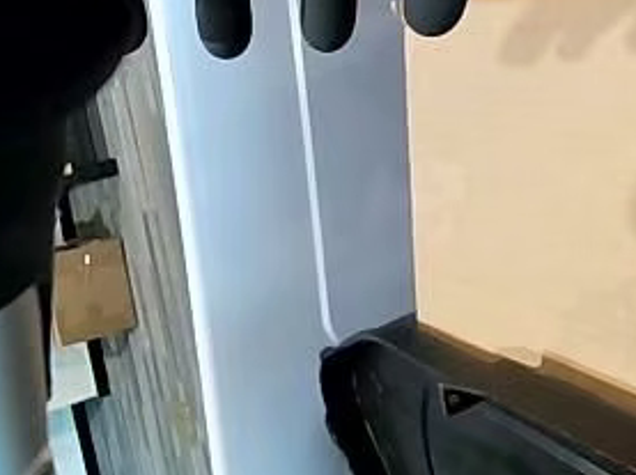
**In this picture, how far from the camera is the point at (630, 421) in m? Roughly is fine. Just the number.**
0.31

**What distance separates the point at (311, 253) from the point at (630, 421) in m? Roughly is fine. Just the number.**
0.20

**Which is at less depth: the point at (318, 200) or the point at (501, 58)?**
point at (501, 58)

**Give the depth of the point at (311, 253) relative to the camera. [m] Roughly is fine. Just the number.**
0.45

